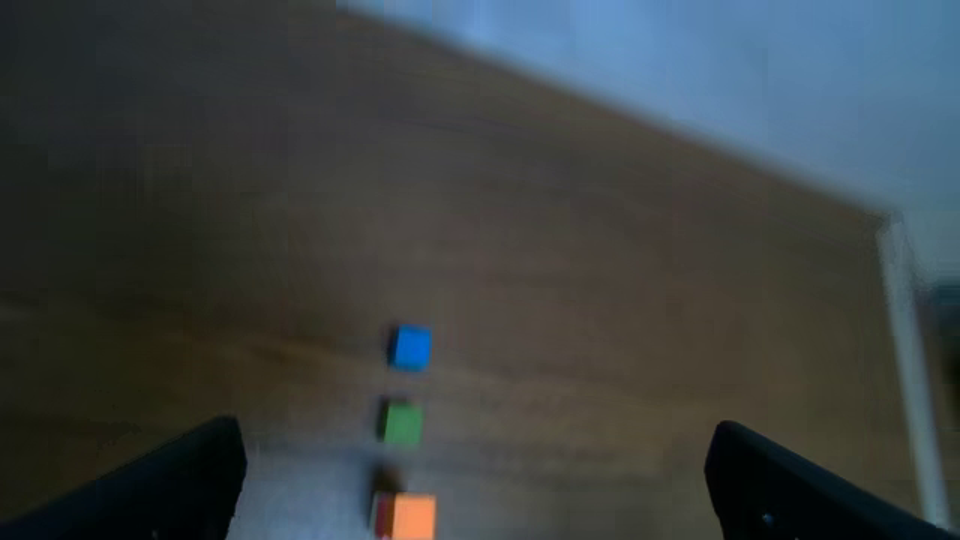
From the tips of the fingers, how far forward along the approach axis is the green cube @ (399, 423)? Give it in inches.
Approximately 8.2 inches.
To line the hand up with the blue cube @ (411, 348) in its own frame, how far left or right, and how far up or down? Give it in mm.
Left 64 millimeters, then down 162 millimeters.
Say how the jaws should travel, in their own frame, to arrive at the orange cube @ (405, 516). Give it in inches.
Left 2.0 inches, then down 8.1 inches, then forward 5.3 inches.
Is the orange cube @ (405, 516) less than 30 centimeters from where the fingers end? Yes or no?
Yes.
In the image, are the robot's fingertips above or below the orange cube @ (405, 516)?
Above.
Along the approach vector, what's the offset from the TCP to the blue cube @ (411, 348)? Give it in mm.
Approximately 255 millimeters.
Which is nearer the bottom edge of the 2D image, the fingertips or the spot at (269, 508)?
The spot at (269, 508).
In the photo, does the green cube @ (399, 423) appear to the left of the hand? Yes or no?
Yes.
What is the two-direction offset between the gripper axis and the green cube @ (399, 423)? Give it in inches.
Left 2.7 inches, then down 7.8 inches.
